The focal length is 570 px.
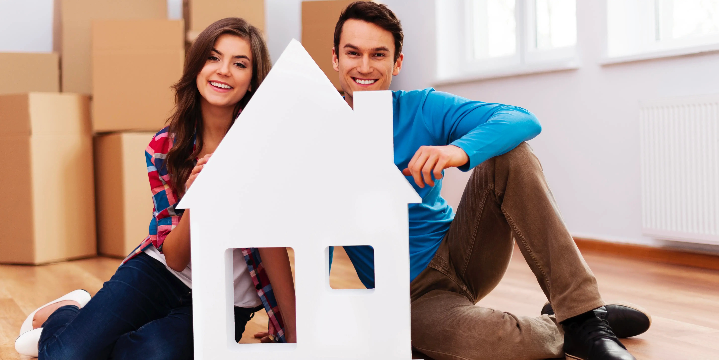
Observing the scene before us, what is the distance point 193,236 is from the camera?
809 millimetres

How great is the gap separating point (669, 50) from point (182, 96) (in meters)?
1.88

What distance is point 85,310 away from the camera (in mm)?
1115

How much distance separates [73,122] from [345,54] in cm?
194

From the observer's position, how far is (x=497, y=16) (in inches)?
121

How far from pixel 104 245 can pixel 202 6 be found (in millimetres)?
1279

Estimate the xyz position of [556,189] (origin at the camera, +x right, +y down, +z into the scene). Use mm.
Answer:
(941, 46, 2705)

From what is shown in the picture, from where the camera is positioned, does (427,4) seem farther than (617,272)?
Yes

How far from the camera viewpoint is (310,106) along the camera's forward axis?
80 cm

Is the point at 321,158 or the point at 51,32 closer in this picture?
the point at 321,158

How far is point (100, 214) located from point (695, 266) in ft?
8.73

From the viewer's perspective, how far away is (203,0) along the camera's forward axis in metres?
2.84

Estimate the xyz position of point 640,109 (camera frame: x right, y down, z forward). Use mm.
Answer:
(1135, -284, 2291)

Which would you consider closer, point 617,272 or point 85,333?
point 85,333

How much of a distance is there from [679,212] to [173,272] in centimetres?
191

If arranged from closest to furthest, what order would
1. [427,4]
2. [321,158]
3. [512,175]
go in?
1. [321,158]
2. [512,175]
3. [427,4]

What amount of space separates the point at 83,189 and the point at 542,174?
2404 millimetres

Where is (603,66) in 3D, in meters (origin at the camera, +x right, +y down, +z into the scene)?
(1.05, -0.49, 2.44)

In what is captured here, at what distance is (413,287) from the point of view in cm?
123

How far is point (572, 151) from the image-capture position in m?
2.61

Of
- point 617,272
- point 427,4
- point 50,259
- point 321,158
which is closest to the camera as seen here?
point 321,158

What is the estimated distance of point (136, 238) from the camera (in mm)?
2684

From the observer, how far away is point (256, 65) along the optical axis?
3.90ft
